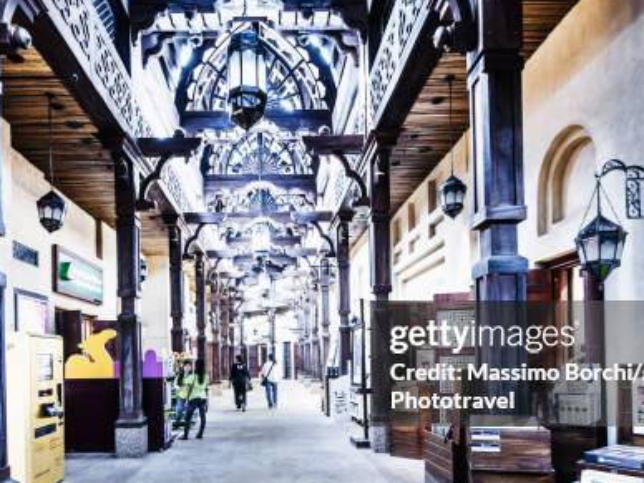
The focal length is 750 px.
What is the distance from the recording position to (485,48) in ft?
17.0

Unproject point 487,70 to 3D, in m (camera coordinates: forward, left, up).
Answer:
(5.17, -1.12, 1.16)

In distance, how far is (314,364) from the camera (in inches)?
1449

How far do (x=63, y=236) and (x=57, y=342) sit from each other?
4632mm

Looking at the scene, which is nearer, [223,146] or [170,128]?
[170,128]

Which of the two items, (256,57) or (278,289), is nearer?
(256,57)

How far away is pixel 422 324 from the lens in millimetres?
11688

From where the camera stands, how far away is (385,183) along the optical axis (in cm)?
1074

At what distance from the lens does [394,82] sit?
856 cm

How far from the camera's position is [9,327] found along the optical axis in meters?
9.68

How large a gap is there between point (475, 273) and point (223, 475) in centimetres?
507

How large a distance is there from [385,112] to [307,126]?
30.9 feet

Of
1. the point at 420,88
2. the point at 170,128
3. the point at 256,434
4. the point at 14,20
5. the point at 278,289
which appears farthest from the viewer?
the point at 278,289

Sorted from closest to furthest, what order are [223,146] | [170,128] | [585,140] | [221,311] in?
[585,140] < [170,128] < [223,146] < [221,311]

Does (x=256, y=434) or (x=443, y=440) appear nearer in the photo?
(x=443, y=440)

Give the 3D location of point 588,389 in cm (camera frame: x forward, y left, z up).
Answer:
(552, -192, -107)

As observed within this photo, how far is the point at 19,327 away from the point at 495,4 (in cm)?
808

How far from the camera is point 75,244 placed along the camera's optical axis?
13.9 m

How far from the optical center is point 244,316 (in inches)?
1903

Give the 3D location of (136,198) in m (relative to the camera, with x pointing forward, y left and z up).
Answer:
(10.92, 2.73, 0.64)

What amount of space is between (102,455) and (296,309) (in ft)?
119

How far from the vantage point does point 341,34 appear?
12520mm

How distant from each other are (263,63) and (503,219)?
4108 millimetres
